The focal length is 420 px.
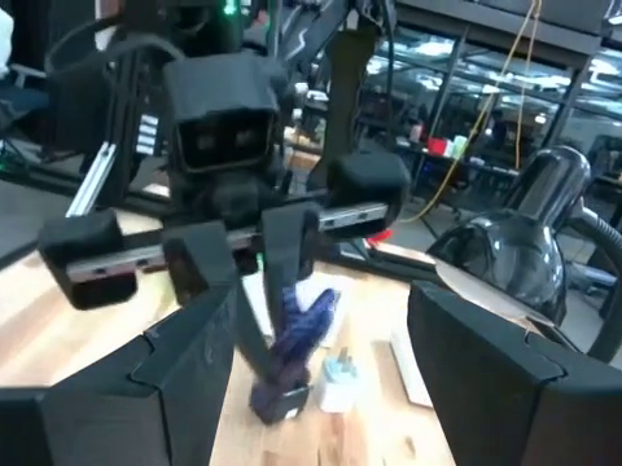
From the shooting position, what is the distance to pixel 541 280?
0.362m

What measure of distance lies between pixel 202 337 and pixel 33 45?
392.2 cm

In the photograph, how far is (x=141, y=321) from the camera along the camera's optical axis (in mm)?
435

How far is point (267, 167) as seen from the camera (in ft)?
0.730

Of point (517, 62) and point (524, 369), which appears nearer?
point (524, 369)

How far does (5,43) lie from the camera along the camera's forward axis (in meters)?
2.795

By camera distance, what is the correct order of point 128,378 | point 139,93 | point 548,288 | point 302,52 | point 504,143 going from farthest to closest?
point 504,143
point 139,93
point 548,288
point 302,52
point 128,378

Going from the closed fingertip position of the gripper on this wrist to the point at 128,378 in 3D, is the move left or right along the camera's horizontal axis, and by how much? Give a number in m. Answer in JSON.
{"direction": "left", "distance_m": 0.031}

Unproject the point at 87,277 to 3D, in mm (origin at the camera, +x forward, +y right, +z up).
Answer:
(201, -109, -22)

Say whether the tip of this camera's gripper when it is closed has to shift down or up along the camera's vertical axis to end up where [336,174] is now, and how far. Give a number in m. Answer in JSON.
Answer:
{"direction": "up", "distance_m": 0.049}

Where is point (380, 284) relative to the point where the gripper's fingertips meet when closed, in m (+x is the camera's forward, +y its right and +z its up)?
(0.575, 0.104, -0.064)

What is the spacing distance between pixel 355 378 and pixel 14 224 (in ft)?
8.383

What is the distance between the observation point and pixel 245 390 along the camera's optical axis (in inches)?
15.11

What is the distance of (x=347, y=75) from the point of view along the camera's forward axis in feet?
1.802

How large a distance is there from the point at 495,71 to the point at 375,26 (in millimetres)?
4237

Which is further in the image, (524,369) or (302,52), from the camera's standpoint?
(302,52)

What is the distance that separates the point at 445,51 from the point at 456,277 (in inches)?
169.42

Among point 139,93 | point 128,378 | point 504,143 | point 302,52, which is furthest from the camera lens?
point 504,143

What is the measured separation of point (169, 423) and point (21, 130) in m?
3.882

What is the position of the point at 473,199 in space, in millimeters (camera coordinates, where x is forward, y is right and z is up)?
(3720, 1401, 287)

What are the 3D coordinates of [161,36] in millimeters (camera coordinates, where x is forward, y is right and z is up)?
(215, -78, 102)

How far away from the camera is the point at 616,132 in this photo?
13.740 feet

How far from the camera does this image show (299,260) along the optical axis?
0.216 m

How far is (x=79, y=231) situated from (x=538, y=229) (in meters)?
0.359

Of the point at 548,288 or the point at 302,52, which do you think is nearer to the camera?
the point at 302,52

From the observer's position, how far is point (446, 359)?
89 mm

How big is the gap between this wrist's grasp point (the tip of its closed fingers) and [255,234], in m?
0.117
